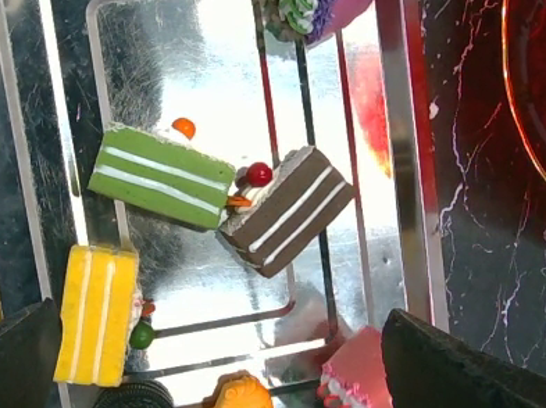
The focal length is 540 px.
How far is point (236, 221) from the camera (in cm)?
26.6
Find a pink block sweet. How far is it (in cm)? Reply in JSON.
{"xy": [353, 390], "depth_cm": 27.7}
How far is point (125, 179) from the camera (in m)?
0.246
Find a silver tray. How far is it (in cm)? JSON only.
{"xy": [50, 25], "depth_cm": 26.8}
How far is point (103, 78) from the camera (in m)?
0.274
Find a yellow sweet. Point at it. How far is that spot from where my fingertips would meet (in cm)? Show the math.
Where the fingertips would meet: at (216, 317), depth ≈ 14.9 cm
Yellow sweet: at (100, 278), depth ≈ 25.0 cm
Ahead = object depth - fingertip depth = 25.0 - 14.9 = 10.1 cm
Right of the fingertips ≈ -5.5 cm
Down from the fingertips ≈ -0.5 cm
Total distance = √(ahead² + right² + down²) = √(10.1² + (-5.5)² + (-0.5)²) = 11.5 cm
